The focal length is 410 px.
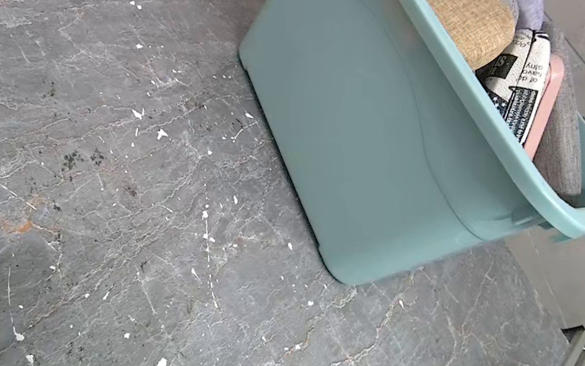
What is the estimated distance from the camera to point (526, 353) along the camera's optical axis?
545 mm

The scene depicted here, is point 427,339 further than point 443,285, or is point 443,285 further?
point 443,285

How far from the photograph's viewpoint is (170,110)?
346mm

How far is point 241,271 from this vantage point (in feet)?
1.036

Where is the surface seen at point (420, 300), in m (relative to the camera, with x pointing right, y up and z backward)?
(0.123, -0.113, -0.455)

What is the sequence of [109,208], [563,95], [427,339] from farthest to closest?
[427,339] → [563,95] → [109,208]

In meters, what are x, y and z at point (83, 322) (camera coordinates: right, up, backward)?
(-0.122, -0.077, -0.218)

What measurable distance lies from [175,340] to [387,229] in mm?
175

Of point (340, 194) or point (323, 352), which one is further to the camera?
point (340, 194)

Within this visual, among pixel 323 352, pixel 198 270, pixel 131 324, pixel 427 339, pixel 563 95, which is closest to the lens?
pixel 131 324

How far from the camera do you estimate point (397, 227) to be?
1.073 feet

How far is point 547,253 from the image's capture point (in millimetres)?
696

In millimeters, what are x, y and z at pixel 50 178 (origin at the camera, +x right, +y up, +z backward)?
(-159, 3, -244)

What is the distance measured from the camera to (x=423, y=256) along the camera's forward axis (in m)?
0.332

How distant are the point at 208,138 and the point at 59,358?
8.30 inches

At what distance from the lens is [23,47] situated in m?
0.276

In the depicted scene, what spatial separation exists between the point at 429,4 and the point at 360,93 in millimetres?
70

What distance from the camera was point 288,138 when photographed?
15.67 inches

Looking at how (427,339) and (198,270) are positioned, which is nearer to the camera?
(198,270)

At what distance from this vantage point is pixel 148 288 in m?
0.256

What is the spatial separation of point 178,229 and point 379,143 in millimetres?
161

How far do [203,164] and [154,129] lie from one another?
49mm

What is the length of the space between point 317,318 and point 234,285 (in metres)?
0.082
